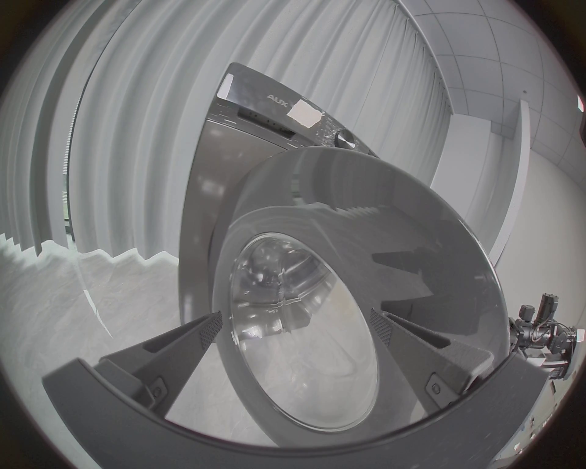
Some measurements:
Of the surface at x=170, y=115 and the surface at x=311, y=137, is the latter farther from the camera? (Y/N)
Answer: N
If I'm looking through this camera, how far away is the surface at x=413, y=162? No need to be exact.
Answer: Roughly 141 centimeters
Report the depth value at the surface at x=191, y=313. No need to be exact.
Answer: Roughly 40 centimeters
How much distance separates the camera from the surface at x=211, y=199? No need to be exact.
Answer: Roughly 30 centimeters
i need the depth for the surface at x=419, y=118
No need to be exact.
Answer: Roughly 115 centimeters
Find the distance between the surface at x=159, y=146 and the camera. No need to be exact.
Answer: Roughly 53 centimeters
